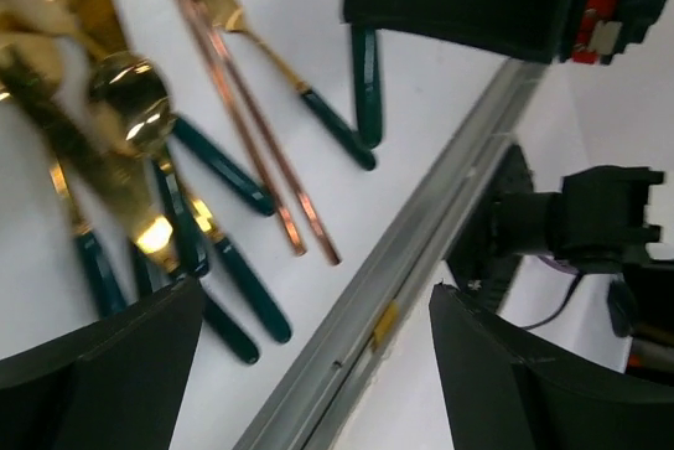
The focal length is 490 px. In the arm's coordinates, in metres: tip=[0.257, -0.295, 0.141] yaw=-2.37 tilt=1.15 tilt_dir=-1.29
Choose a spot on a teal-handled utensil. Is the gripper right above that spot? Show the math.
Teal-handled utensil: at (366, 71)
Spot straight below the gripper: (137, 279)
Error right in the picture ≈ 0.046 m
Error up in the picture ≈ 0.088 m
Picture right, in the arm's axes = (cos(yaw), sin(yaw)) = (cos(-2.37), sin(-2.37)) = (-0.717, -0.697)
Picture up, in the arm's axes = (-sin(yaw), cos(yaw)) = (0.697, -0.717)
Move = error right · picture right + error up · picture up = 0.046 · (-0.717, -0.697) + 0.088 · (0.697, -0.717) = (0.028, -0.095) m
Goal = tip + move = (0.257, -0.295) + (0.028, -0.095) = (0.285, -0.390) m
Distance to move = √(0.028² + (-0.095)²) = 0.099 m
Lined up (within 0.02 m)? 0.099 ≥ 0.02, so no
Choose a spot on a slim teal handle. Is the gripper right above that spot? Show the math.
Slim teal handle: at (275, 322)
Spot straight below the gripper: (137, 279)
Error right in the picture ≈ 0.084 m
Error up in the picture ≈ -0.027 m
Picture right, in the arm's axes = (cos(yaw), sin(yaw)) = (cos(-2.37), sin(-2.37)) = (-0.717, -0.697)
Picture up, in the arm's axes = (-sin(yaw), cos(yaw)) = (0.697, -0.717)
Move = error right · picture right + error up · picture up = 0.084 · (-0.717, -0.697) + (-0.027) · (0.697, -0.717) = (-0.079, -0.039) m
Goal = tip + move = (0.257, -0.295) + (-0.079, -0.039) = (0.178, -0.334) m
Distance to move = √((-0.079)² + (-0.039)²) = 0.088 m
Lined up (within 0.02 m)? 0.088 ≥ 0.02, so no
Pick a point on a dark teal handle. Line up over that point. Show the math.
Dark teal handle: at (338, 128)
Spot straight below the gripper: (137, 279)
Error right in the picture ≈ 0.134 m
Error up in the picture ≈ 0.100 m
Picture right, in the arm's axes = (cos(yaw), sin(yaw)) = (cos(-2.37), sin(-2.37)) = (-0.717, -0.697)
Picture up, in the arm's axes = (-sin(yaw), cos(yaw)) = (0.697, -0.717)
Move = error right · picture right + error up · picture up = 0.134 · (-0.717, -0.697) + 0.100 · (0.697, -0.717) = (-0.026, -0.165) m
Goal = tip + move = (0.257, -0.295) + (-0.026, -0.165) = (0.231, -0.460) m
Distance to move = √((-0.026)² + (-0.165)²) = 0.167 m
Lined up before moving (within 0.02 m)? 0.167 ≥ 0.02, so no
